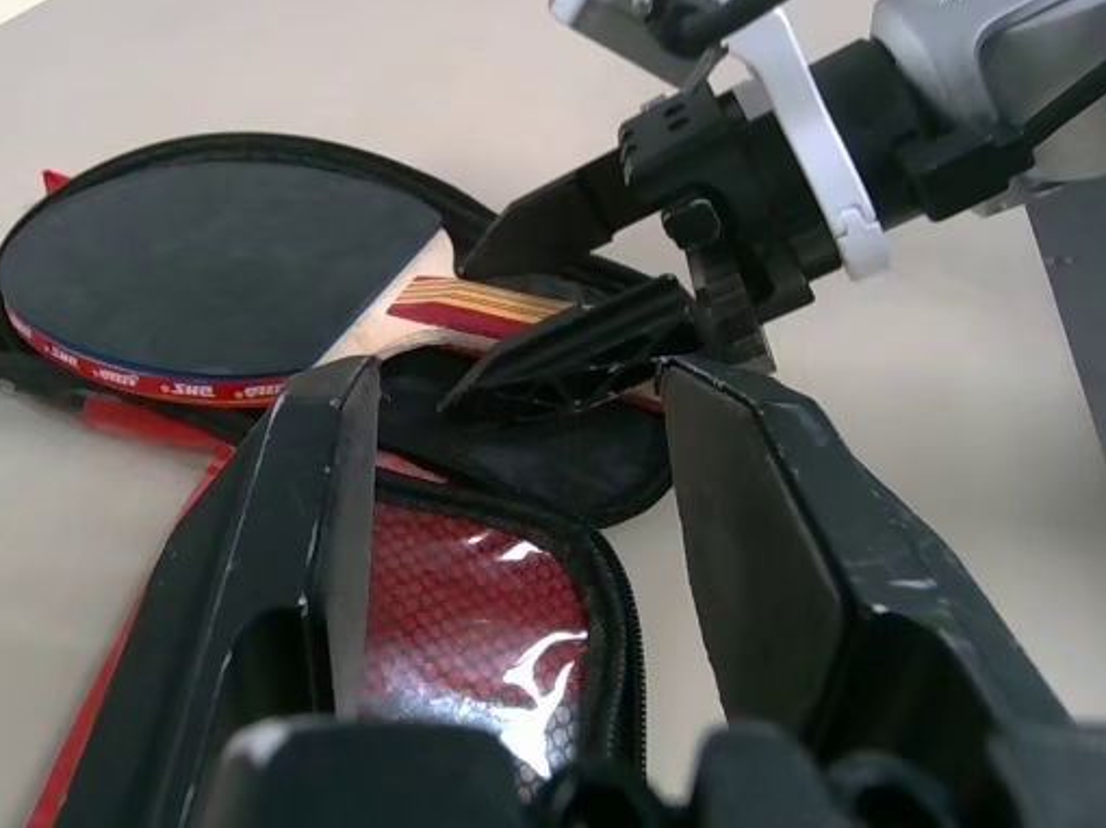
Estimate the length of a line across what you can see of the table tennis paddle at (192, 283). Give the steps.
Physical size: about 15.9 cm
Endpoints: (1, 283), (471, 283)
Size in the image = 471 - 1 = 470 px
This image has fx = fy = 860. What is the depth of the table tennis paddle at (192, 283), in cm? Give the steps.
Distance from the camera = focal length * physical size / size in the image = 860 * 15.9 / 470 = 29.1 cm
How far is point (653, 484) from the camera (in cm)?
24.1
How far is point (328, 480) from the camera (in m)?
0.07
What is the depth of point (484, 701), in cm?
19.0
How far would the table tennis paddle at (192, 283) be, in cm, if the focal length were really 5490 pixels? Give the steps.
Distance from the camera = focal length * physical size / size in the image = 5490 * 15.9 / 470 = 185.7 cm
